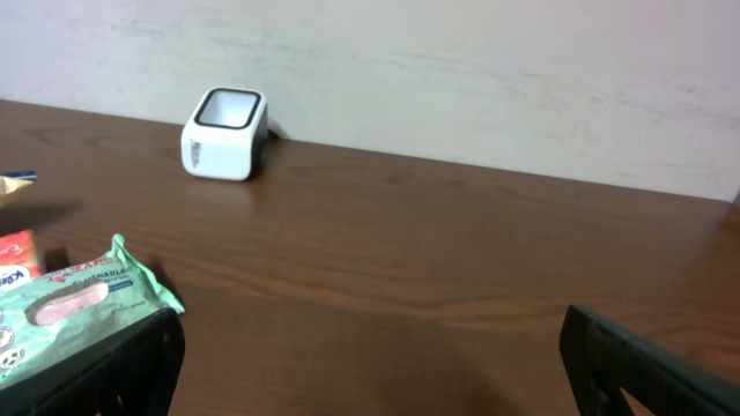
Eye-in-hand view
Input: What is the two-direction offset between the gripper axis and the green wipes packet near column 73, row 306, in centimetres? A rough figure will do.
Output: left 20 cm, down 9 cm
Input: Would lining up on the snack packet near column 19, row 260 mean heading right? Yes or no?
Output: no
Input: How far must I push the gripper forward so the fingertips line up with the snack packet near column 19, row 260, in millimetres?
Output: 162 mm
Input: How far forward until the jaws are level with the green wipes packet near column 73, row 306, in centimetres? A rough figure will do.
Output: 12 cm
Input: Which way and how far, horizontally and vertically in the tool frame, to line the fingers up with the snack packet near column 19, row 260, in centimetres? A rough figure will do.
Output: left 26 cm, down 8 cm
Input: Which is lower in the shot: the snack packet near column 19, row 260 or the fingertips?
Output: the fingertips
